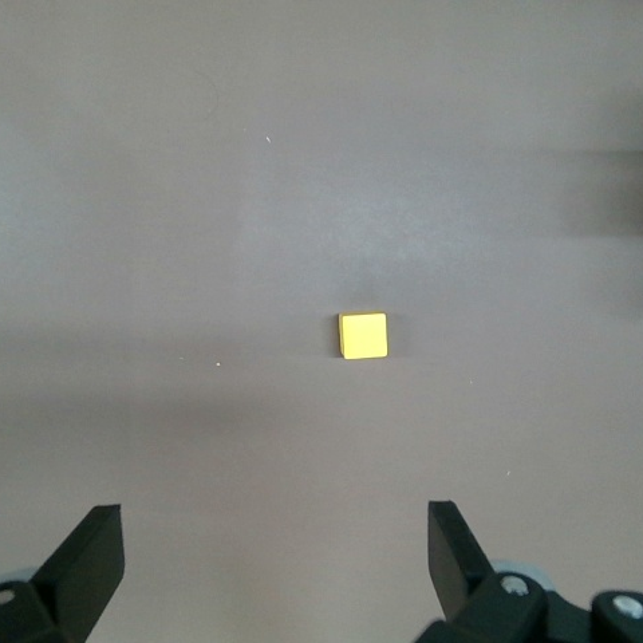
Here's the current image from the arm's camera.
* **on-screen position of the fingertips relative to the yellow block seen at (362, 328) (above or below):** below
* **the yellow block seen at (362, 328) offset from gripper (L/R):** right: 7.4 cm
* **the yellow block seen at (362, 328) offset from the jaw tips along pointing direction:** 42.5 cm
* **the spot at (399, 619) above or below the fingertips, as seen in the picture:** below
